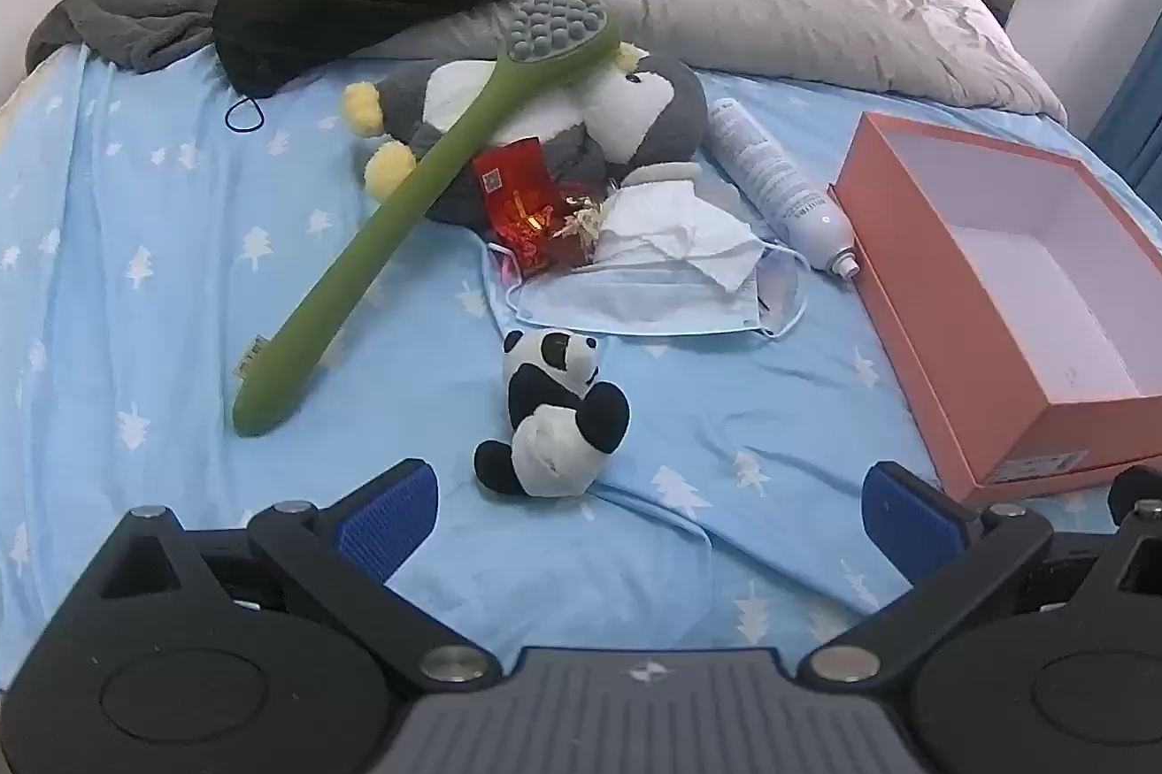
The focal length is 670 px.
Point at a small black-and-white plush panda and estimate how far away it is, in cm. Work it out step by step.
Location: (566, 414)
Edge pixels: (536, 495), (578, 335)
Apparent size = √((578 - 536)² + (495 - 335)²) = 165 px
Physical size ≈ 9.9 cm
Distance from the camera = focal length × physical size / apparent size = 670 × 9.9 / 165 = 40.2 cm
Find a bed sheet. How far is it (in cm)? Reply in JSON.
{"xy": [124, 242], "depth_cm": 43.6}
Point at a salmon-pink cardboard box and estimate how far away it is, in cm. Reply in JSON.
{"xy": [1053, 354], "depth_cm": 56.2}
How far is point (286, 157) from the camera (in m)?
0.550
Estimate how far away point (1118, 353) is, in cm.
57.7
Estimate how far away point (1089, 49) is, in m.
1.864
